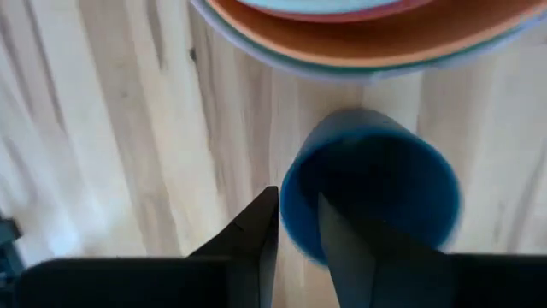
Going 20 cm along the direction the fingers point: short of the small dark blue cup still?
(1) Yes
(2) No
2
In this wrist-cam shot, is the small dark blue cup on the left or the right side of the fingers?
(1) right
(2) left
1
